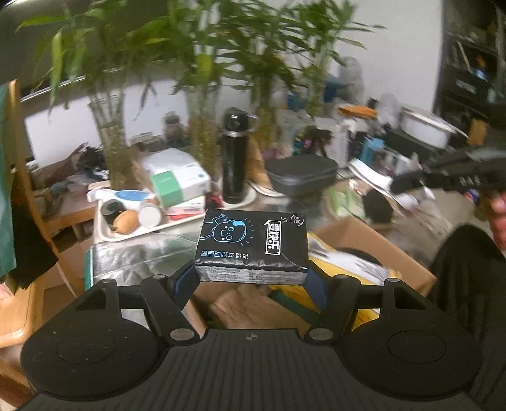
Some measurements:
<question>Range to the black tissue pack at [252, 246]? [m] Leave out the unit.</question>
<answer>0.138</answer>
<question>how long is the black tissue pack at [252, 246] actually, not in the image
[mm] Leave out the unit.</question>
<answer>67</answer>
